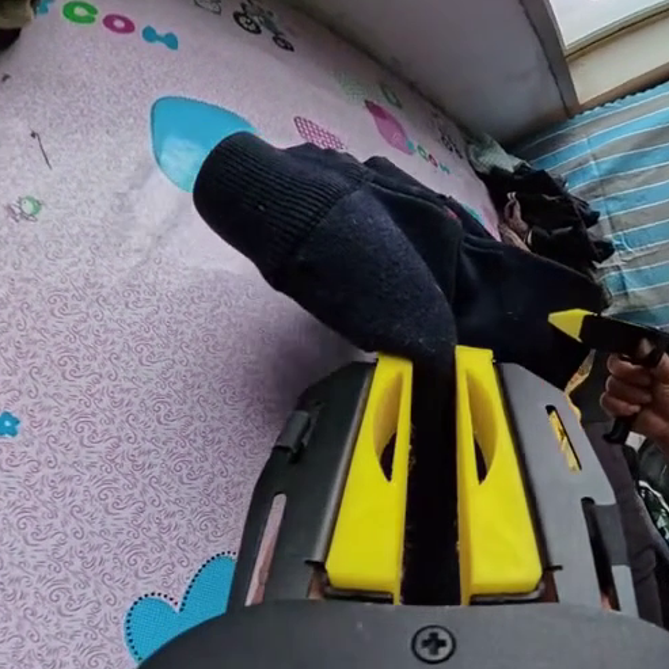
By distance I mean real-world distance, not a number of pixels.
* **distance from the spot at (383,140) to the spot at (192,274):** 0.576 metres.
* **closer to camera (the spot at (517,616) vs the spot at (155,354)):** The spot at (517,616).
* **deeper of the spot at (383,140) and the spot at (546,498):** The spot at (383,140).
* **closer: the spot at (642,533) or the spot at (213,527):** The spot at (213,527).
* **the spot at (192,274) z-depth:** 0.320 metres.
